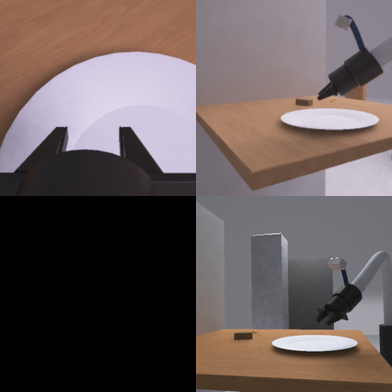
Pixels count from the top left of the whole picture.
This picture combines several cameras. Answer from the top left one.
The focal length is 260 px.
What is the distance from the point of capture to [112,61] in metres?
0.27

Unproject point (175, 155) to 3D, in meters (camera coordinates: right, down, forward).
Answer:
(0.071, 0.052, 0.242)

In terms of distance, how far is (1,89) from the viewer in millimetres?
256

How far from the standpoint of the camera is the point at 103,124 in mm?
247

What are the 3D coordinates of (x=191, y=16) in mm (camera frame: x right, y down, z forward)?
(116, -101, 321)

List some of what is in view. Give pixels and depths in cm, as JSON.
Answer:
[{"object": "plate", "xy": [163, 119], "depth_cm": 25.6}]

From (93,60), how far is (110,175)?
179 millimetres

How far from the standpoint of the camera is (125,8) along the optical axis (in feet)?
1.03

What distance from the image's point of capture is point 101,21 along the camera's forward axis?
0.30 metres

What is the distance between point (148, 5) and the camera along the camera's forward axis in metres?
0.32

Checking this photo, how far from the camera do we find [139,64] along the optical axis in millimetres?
269

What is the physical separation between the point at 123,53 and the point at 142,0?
0.317 ft

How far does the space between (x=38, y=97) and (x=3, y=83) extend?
44 millimetres

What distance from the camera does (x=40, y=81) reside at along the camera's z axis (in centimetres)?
26.4
